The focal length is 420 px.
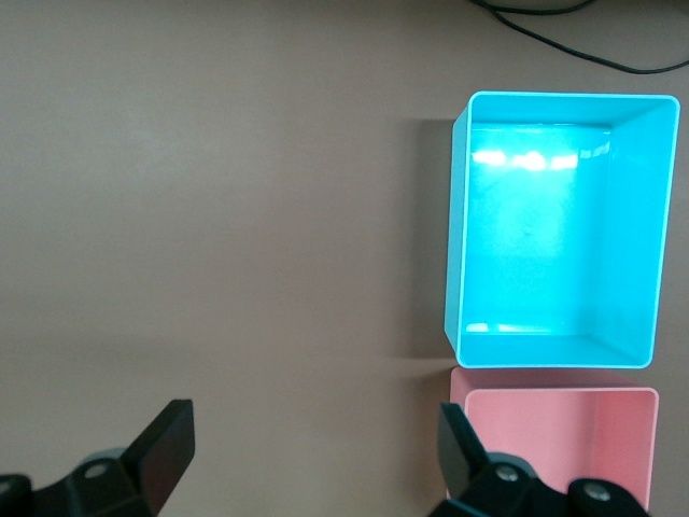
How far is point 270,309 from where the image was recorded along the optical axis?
0.586 m

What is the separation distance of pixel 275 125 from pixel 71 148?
275 millimetres

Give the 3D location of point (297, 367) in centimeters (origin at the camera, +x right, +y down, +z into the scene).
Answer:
(-7.1, 15.4, 59.7)

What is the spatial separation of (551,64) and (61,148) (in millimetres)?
666

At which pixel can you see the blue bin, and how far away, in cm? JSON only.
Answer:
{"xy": [560, 225], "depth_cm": 57.9}

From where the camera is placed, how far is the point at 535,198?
1.885 ft

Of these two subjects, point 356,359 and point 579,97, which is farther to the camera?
point 356,359

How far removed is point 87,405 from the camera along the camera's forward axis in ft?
1.964

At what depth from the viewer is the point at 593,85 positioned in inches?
21.91

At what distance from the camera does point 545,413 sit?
609 mm

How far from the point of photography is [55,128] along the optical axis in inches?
21.69

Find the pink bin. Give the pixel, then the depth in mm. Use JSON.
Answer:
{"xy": [553, 442], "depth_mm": 615}

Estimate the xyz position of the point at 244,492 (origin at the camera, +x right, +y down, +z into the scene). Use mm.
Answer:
(-153, 349, 620)

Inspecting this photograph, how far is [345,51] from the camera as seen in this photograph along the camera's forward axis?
545 millimetres

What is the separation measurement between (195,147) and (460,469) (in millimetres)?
542

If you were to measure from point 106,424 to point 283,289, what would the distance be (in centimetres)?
33.1

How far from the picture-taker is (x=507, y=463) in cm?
10.8

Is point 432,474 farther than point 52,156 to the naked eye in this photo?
Yes

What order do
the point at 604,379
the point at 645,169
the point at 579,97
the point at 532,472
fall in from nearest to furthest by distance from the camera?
the point at 532,472
the point at 579,97
the point at 645,169
the point at 604,379
